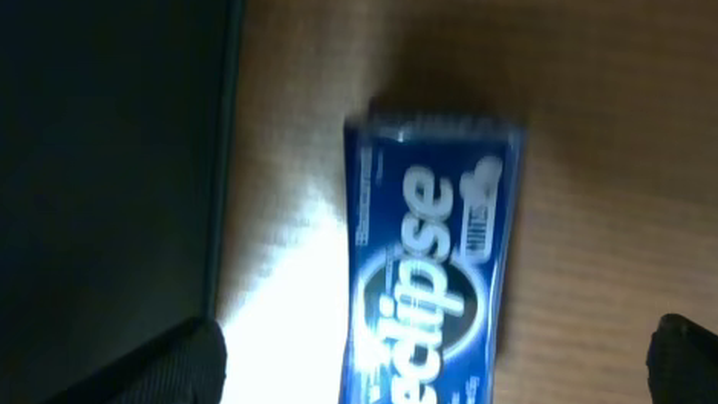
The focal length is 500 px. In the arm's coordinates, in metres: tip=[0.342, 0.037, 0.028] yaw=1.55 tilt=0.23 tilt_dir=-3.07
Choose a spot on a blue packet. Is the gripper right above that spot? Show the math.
Blue packet: pixel (432, 166)
Going straight down, the gripper lands at: (431, 313)
Error right in the image: about 0.000 m
Error up in the image: about 0.034 m
Image right, in the arm's axes = (cos(yaw), sin(yaw)) = (cos(1.55), sin(1.55)) = (0.021, 1.000)
Image up, in the arm's axes = (-sin(yaw), cos(yaw)) = (-1.000, 0.021)
Move = error right * image right + error up * image up = 0.000 * (0.021, 1.000) + 0.034 * (-1.000, 0.021) = (-0.034, 0.001) m
Target = tip + move = (0.342, 0.037) + (-0.034, 0.001) = (0.308, 0.038) m
Length of the move = sqrt((-0.034)^2 + 0.001^2) = 0.034 m
Lined up (within 0.02 m)? 0.034 >= 0.02, so no
